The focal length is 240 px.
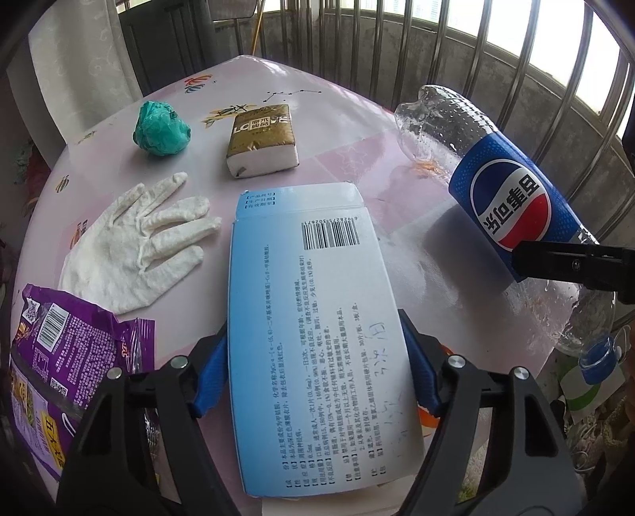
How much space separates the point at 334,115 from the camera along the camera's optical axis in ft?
0.772

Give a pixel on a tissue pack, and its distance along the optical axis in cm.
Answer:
[261, 141], 16.5 cm

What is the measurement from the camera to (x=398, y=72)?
74.0cm

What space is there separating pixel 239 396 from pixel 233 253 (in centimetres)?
6.4

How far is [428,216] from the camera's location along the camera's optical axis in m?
0.160

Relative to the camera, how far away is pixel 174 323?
0.404 feet

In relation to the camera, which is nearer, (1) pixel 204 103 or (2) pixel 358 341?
(2) pixel 358 341

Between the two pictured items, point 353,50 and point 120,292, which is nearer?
point 120,292

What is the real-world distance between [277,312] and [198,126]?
0.267 metres

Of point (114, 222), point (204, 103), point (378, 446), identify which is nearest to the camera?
point (378, 446)

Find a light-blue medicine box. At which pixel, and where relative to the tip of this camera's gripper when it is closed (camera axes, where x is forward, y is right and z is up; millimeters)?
(313,317), offset (-37, -2, 10)

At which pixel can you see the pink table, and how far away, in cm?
[357, 118], 23.1 cm

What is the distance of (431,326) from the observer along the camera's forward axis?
0.121m

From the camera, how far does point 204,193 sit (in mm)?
177

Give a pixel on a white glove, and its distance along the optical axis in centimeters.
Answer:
(139, 237), 14.8 centimeters

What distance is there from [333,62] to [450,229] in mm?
1323

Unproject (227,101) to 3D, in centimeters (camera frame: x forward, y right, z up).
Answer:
(27.7, -12.9, 21.5)

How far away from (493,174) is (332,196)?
0.305 feet

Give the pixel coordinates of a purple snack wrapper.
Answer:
[67, 357]

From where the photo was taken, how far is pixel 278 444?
0.214 ft

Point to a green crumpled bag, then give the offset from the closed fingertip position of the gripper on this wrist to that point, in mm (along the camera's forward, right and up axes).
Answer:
(160, 129), offset (41, -148, 151)

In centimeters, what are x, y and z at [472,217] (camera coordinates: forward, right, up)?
(12.8, 9.5, 2.2)

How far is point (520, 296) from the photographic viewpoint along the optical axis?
0.409ft
